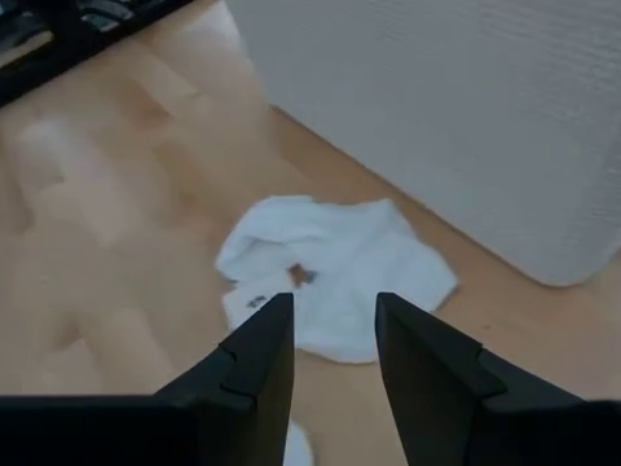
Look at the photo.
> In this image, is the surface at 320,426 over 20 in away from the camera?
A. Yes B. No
B. No
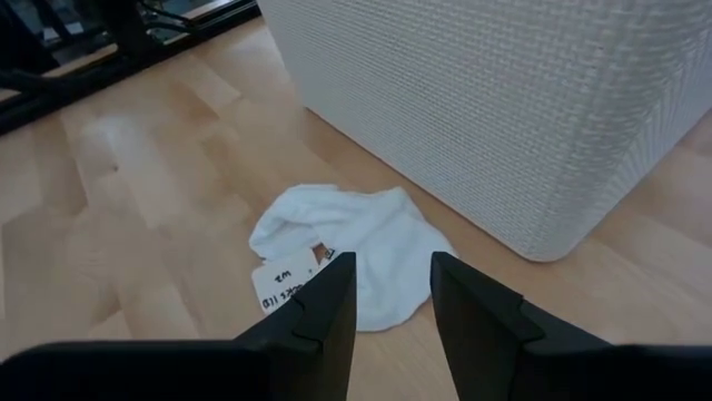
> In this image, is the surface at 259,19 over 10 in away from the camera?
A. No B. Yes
B. Yes
